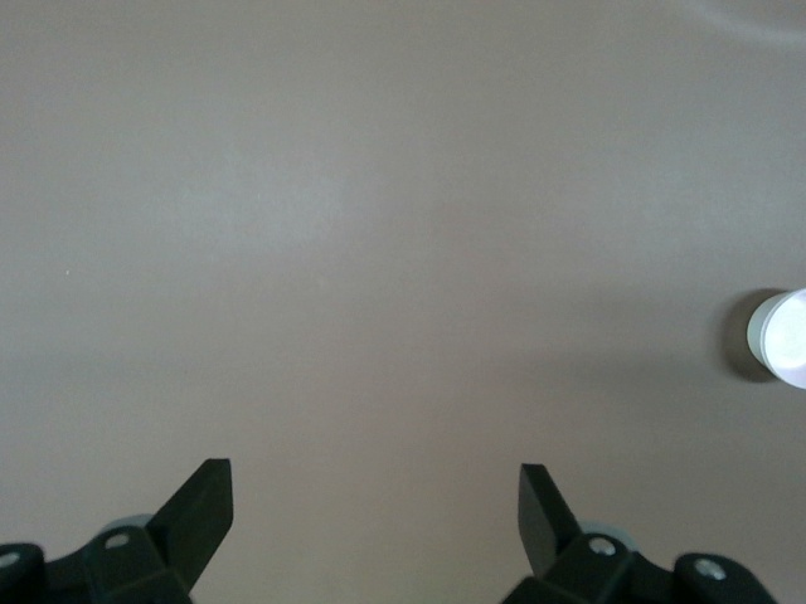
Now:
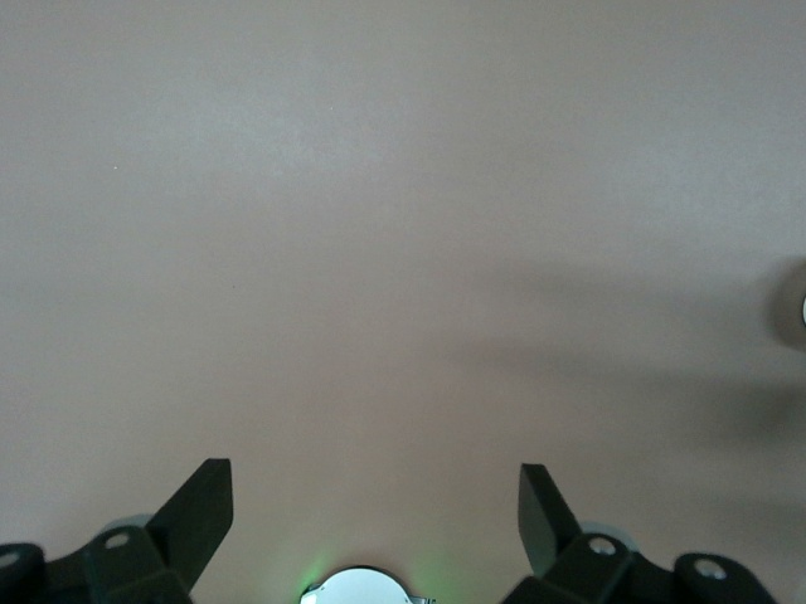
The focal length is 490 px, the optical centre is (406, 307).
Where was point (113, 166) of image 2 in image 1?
[65, 270]
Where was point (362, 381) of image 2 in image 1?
[317, 451]
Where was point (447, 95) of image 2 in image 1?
[363, 169]
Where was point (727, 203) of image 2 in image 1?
[648, 238]
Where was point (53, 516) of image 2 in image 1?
out of view
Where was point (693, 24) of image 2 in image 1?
[583, 79]
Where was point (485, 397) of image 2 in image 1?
[441, 454]
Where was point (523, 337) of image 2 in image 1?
[469, 391]
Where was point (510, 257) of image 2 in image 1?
[445, 314]
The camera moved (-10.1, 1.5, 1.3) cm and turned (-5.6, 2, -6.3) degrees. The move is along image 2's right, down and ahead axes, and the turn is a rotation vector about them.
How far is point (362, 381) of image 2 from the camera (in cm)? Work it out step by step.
In image 1: (317, 451)
Lens distortion: small
With the camera's turn undone = (317, 451) rotated by (5.6, -2, 6.3) degrees = (289, 390)
Parallax in x = 289 - 362 = -73 px
Pixels from centre = 289 - 406 = -117 px
Depth = (focal length * move right - pixels from centre * move ahead) / parallax = (490 * (-10.1) - (-117) * 1.3) / (-73) = (-4949 - (-152.1)) / (-73) = -4796.9 / (-73) = 65.7 cm
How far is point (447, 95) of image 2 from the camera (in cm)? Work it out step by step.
In image 1: (363, 169)
Lens distortion: small
With the camera's turn undone = (363, 169) rotated by (5.6, -2, 6.3) degrees = (363, 110)
Parallax in x = 363 - 447 = -84 px
Pixels from centre = 363 - 406 = -43 px
Depth = (focal length * move right - pixels from centre * move ahead) / parallax = (490 * (-10.1) - (-43) * 1.3) / (-84) = (-4949 - (-55.9)) / (-84) = -4893.1 / (-84) = 58.3 cm
